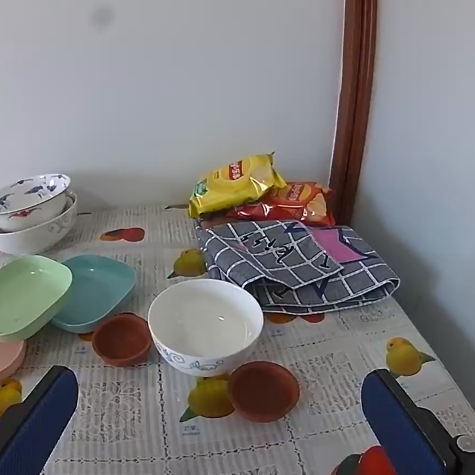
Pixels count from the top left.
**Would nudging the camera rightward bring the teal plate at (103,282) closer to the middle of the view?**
No

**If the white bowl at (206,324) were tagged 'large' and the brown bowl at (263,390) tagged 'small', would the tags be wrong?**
No

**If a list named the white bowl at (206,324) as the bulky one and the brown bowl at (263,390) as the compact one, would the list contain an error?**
No

